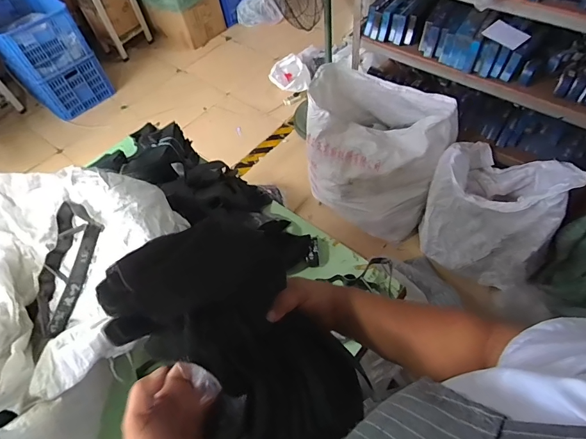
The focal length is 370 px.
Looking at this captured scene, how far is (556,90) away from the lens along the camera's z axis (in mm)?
1241

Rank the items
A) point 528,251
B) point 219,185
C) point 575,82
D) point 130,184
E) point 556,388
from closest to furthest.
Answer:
1. point 556,388
2. point 130,184
3. point 219,185
4. point 575,82
5. point 528,251

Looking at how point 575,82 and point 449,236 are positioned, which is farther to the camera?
point 449,236

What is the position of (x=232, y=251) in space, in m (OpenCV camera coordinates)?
(-0.070, 0.038, 0.445)

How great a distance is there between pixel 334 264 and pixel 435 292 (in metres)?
0.66

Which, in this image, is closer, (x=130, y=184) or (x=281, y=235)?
(x=130, y=184)

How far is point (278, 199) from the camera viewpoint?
195.1cm

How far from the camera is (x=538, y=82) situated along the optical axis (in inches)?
48.43

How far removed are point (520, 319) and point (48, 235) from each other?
1648mm

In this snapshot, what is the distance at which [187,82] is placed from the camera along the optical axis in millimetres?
2668

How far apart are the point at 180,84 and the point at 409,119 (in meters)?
1.75

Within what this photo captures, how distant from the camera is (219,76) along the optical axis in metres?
2.66

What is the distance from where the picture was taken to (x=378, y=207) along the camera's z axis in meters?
1.74

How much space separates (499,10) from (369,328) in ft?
4.25

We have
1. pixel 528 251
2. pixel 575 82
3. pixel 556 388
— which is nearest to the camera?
pixel 556 388

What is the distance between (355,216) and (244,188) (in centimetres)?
87.6

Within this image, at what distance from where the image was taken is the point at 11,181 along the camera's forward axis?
0.83m

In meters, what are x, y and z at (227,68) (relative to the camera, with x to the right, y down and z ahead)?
(-0.461, -1.078, 2.690)

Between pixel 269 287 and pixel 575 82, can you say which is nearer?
pixel 269 287

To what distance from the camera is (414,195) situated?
64.57 inches

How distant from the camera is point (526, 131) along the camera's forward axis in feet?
4.88

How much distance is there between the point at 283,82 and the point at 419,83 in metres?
0.98

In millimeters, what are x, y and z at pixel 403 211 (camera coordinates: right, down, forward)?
(526, -38, 1737)
